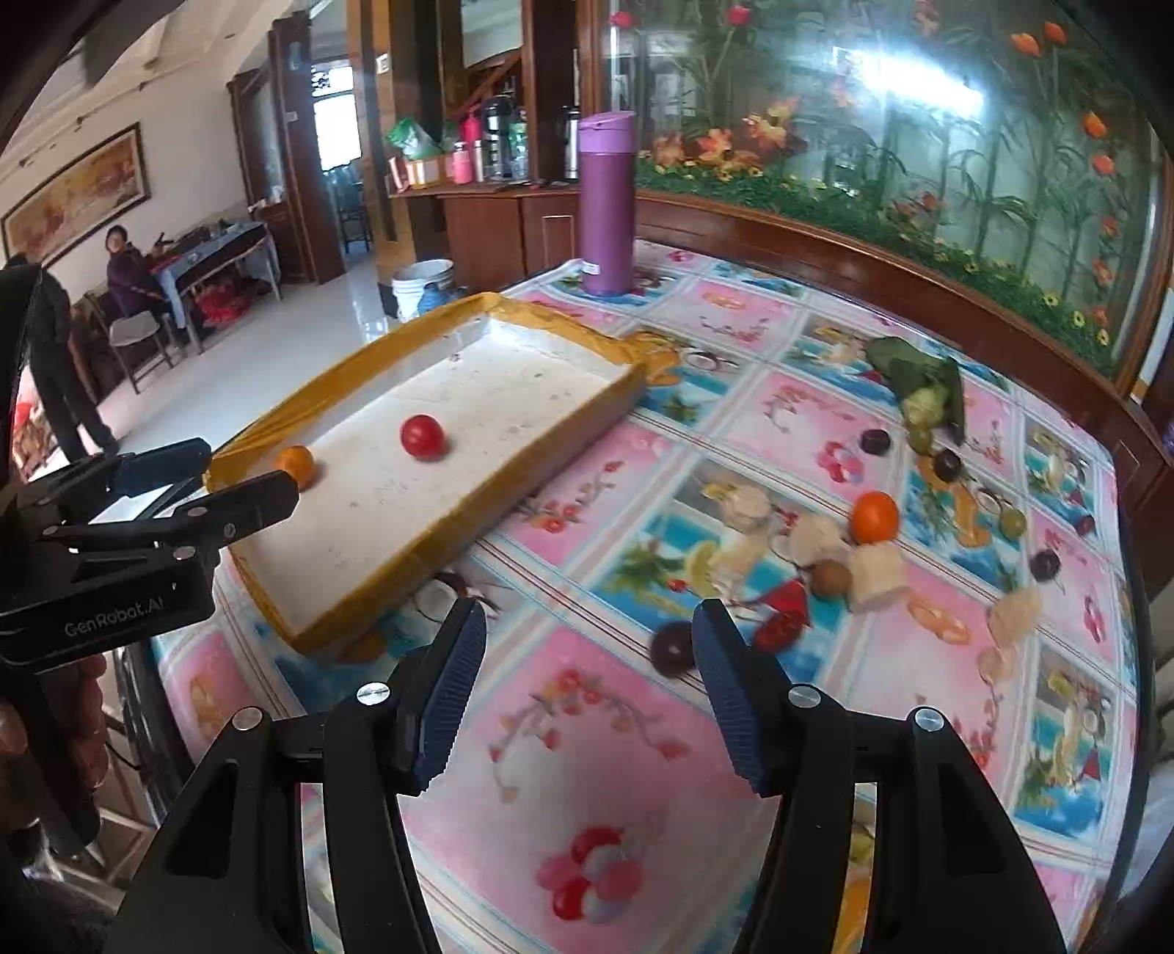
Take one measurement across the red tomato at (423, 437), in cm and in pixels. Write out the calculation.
True size: about 3.1 cm
Edges: (423, 414), (423, 460)
Size in pixels = 460 - 414 = 46 px
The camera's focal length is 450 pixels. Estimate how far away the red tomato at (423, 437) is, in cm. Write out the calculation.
Distance from the camera = focal length * true size / size in pixels = 450 * 3.1 / 46 = 30.3 cm
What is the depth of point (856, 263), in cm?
92.3
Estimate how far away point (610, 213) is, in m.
0.424
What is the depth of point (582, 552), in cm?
24.5
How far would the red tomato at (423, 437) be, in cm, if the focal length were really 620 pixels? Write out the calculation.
Distance from the camera = focal length * true size / size in pixels = 620 * 3.1 / 46 = 41.8 cm
